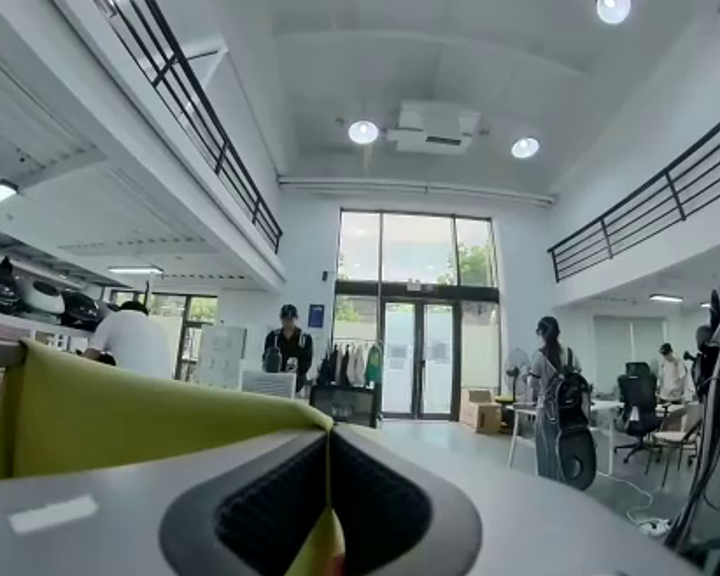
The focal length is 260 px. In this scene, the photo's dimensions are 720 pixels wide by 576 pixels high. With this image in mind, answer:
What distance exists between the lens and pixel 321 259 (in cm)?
525.2

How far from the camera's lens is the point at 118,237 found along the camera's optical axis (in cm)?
305.5

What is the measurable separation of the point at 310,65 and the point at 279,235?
321.6cm

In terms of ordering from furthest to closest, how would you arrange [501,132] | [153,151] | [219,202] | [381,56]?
[501,132]
[381,56]
[219,202]
[153,151]

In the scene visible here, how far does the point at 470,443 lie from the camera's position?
3.372 m

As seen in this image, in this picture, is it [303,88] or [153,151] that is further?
[303,88]

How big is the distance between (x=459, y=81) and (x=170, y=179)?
4.734 metres

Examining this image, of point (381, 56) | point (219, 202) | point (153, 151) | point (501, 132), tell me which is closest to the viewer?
point (153, 151)

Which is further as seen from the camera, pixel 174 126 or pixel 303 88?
pixel 303 88

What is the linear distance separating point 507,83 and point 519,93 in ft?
1.073

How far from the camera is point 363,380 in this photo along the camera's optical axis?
4483 millimetres

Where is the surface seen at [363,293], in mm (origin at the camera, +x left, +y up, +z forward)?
(-72, -101, 5236)

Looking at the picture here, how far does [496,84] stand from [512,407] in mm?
4995

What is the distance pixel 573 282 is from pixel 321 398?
17.611ft

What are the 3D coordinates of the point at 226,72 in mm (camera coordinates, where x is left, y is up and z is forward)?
(1737, 2972, 2793)

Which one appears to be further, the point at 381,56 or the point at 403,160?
the point at 403,160

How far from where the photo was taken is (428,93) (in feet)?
13.663

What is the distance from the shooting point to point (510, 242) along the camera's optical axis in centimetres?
543.4

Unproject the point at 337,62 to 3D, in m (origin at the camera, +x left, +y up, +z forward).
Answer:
(0.295, 3.708, 3.615)

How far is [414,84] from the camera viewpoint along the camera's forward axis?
401.8cm

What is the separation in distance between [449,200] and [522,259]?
2.054 metres

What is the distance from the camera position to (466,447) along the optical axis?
10.559ft

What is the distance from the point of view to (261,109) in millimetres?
3708
